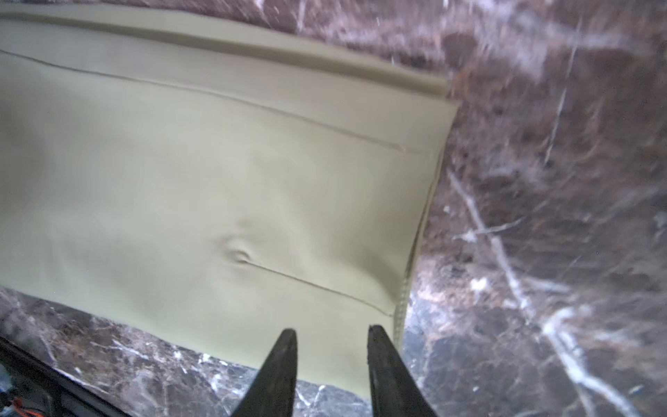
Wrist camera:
> What is the current distance between the fingertips and the cloth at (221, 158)?
4.4 in.
